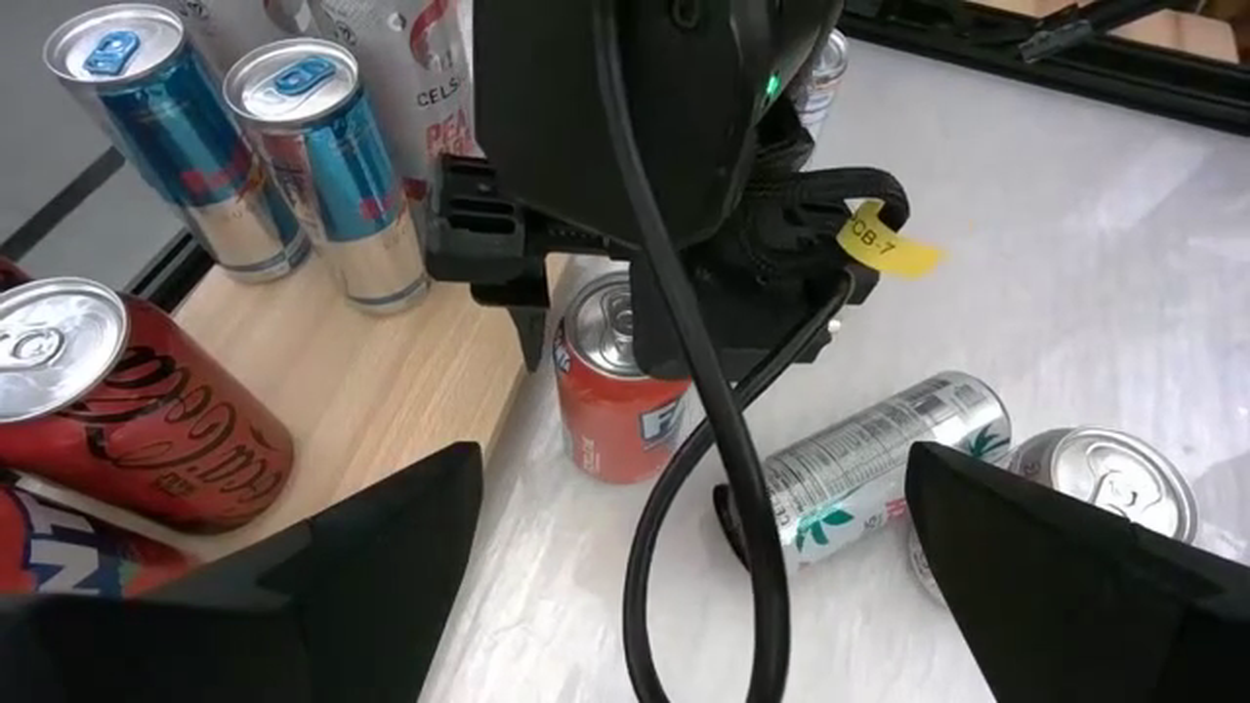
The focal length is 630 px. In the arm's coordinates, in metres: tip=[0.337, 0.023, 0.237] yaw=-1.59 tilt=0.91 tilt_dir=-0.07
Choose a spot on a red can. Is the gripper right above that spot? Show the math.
Red can: pixel (137, 426)
Going straight down, the gripper lands at: (624, 654)
Offset right in the image ≈ -0.169 m
Offset up in the image ≈ 0.049 m
Image right, in the arm's axes = (cos(yaw), sin(yaw)) = (cos(-1.59), sin(-1.59)) = (-0.019, -1.000)
Image up, in the arm's axes = (-sin(yaw), cos(yaw)) = (1.000, -0.019)
Move = offset right · image right + offset up · image up = -0.169 · (-0.019, -1.000) + 0.049 · (1.000, -0.019) = (0.052, 0.168) m
New position = tip + move = (0.337, 0.023) + (0.052, 0.168) = (0.389, 0.191) m
Length of the move = √(0.052² + 0.168²) = 0.176 m
Lined up (within 0.02 m)? 0.176 ≥ 0.02, so no
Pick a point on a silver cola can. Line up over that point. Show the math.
Silver cola can: pixel (401, 36)
Going straight down, the gripper lands at: (624, 654)
Offset right in the image ≈ -0.106 m
Offset up in the image ≈ 0.220 m
Image right, in the arm's axes = (cos(yaw), sin(yaw)) = (cos(-1.59), sin(-1.59)) = (-0.019, -1.000)
Image up, in the arm's axes = (-sin(yaw), cos(yaw)) = (1.000, -0.019)
Move = offset right · image right + offset up · image up = -0.106 · (-0.019, -1.000) + 0.220 · (1.000, -0.019) = (0.222, 0.102) m
New position = tip + move = (0.337, 0.023) + (0.222, 0.102) = (0.559, 0.125) m
Length of the move = √(0.222² + 0.102²) = 0.244 m
Already lined up (within 0.02 m)? 0.244 ≥ 0.02, so no
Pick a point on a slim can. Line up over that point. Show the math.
Slim can: pixel (297, 98)
Going straight down, the gripper lands at: (624, 654)
Offset right in the image ≈ -0.139 m
Offset up in the image ≈ 0.177 m
Image right, in the arm's axes = (cos(yaw), sin(yaw)) = (cos(-1.59), sin(-1.59)) = (-0.019, -1.000)
Image up, in the arm's axes = (-sin(yaw), cos(yaw)) = (1.000, -0.019)
Move = offset right · image right + offset up · image up = -0.139 · (-0.019, -1.000) + 0.177 · (1.000, -0.019) = (0.180, 0.136) m
New position = tip + move = (0.337, 0.023) + (0.180, 0.136) = (0.517, 0.159) m
Length of the move = √(0.180² + 0.136²) = 0.226 m
Already lined up (within 0.02 m)? 0.226 ≥ 0.02, so no
